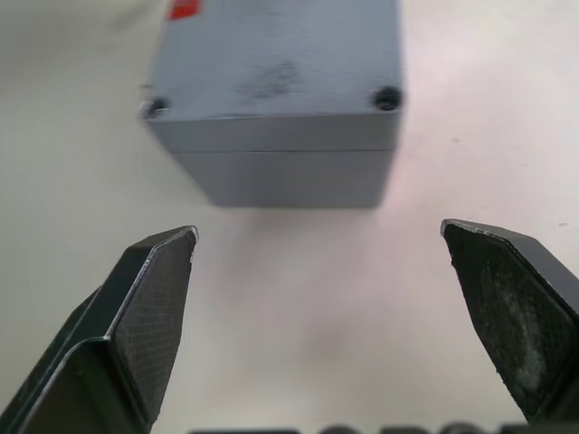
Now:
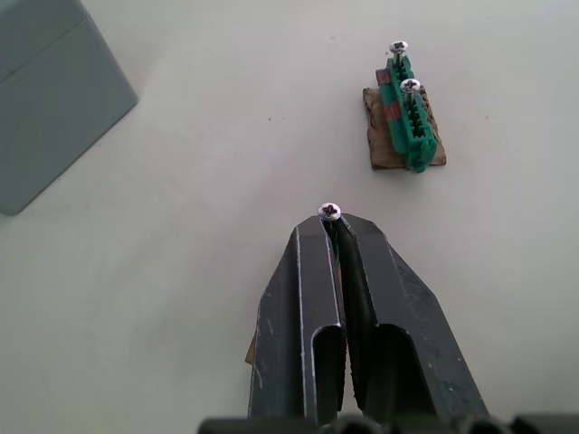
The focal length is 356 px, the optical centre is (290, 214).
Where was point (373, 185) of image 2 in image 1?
out of view
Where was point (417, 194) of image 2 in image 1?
out of view
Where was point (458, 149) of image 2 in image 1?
out of view
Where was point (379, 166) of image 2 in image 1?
out of view
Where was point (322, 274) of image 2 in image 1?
on the gripper
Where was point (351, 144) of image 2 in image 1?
out of view
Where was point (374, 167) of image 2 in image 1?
out of view
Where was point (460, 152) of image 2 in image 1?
out of view
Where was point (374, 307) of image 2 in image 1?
on the gripper
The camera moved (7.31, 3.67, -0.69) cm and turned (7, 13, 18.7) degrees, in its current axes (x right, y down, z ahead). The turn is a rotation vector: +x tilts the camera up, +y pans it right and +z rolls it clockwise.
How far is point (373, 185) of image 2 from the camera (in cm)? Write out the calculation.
Match in image 1: out of view, so can't triangulate
Estimated depth ≈ 13.4 cm
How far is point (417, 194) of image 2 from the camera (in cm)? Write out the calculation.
Match in image 1: out of view, so can't triangulate
Estimated depth ≈ 13.0 cm
